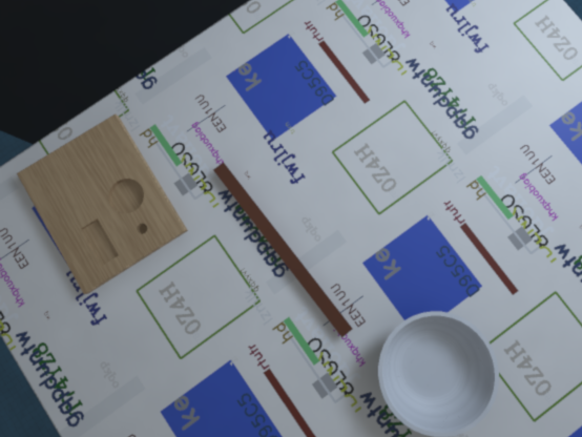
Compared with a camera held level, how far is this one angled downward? 85 deg
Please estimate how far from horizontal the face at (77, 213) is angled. 0 deg
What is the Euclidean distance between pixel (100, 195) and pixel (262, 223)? 5.2 inches
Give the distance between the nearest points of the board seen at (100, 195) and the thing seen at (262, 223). 1.7 inches
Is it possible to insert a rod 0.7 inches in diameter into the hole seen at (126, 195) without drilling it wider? yes
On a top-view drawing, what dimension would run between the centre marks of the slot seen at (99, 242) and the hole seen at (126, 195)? 1.6 inches
